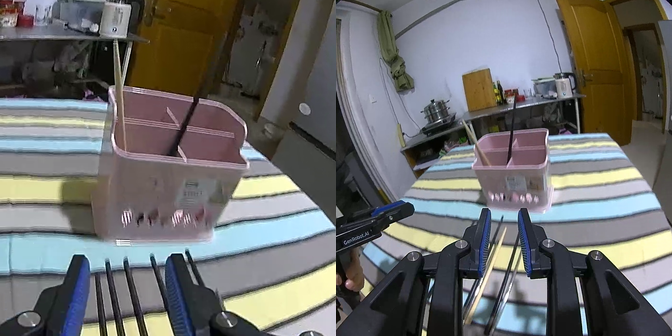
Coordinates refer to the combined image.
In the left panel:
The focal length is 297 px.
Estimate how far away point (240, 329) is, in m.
0.071
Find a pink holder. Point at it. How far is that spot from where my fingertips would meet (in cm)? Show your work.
Where the fingertips would meet: at (125, 263), depth ≈ 13.1 cm
Pink holder: at (169, 183), depth ≈ 28.2 cm
Forward = object depth - fingertip depth = 28.2 - 13.1 = 15.1 cm
Right of the fingertips ≈ 4.2 cm
Down from the fingertips ≈ -3.7 cm
Total distance = sqrt(forward^2 + right^2 + down^2) = sqrt(15.1^2 + 4.2^2 + (-3.7)^2) = 16.1 cm
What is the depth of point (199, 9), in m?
1.628
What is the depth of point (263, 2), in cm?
303.8
